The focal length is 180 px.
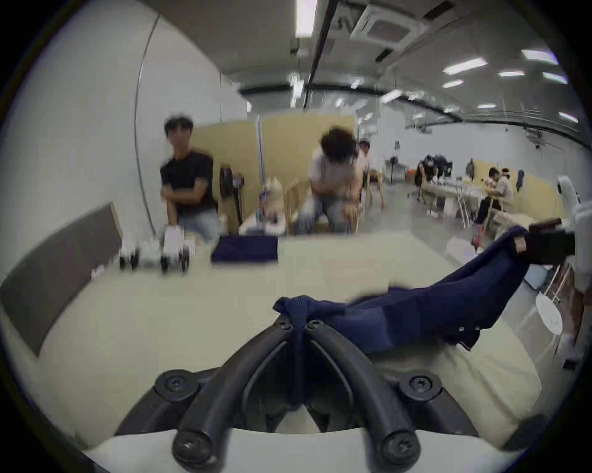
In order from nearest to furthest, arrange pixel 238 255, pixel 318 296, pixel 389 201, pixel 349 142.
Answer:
1. pixel 318 296
2. pixel 238 255
3. pixel 349 142
4. pixel 389 201

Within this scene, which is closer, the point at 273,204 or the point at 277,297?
the point at 277,297

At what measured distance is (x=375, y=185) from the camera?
286.8 cm

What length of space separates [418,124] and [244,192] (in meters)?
8.379

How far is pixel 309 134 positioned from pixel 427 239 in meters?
1.900

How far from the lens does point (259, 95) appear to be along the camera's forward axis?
502.1 centimetres

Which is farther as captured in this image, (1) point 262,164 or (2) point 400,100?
(2) point 400,100

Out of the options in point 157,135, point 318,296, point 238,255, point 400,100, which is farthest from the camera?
point 400,100

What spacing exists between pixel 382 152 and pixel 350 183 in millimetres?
6750

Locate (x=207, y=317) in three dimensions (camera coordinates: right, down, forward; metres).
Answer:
(-0.266, 0.242, 0.451)

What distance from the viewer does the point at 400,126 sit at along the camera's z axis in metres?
5.587

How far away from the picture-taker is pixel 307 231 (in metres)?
1.115

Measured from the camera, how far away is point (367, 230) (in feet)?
7.138

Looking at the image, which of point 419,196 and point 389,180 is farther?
point 389,180

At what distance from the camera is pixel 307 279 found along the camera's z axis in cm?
61.2

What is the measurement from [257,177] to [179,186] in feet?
2.948

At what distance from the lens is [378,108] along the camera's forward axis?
5370 mm

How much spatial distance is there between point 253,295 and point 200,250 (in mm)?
501

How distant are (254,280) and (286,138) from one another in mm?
1524

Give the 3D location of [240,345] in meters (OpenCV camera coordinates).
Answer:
(-0.139, 0.269, 0.371)

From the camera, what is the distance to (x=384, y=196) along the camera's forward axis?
2.933 m

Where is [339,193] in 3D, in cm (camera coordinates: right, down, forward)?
(32.8, -33.0, 125.4)

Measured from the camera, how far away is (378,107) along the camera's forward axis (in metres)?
5.356
